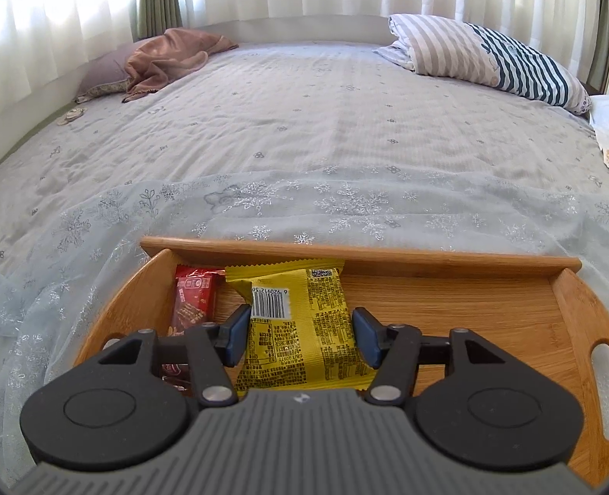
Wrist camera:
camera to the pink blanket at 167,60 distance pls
64.5 centimetres
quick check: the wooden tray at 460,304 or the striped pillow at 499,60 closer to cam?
the wooden tray
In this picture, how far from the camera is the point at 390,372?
6.6 centimetres
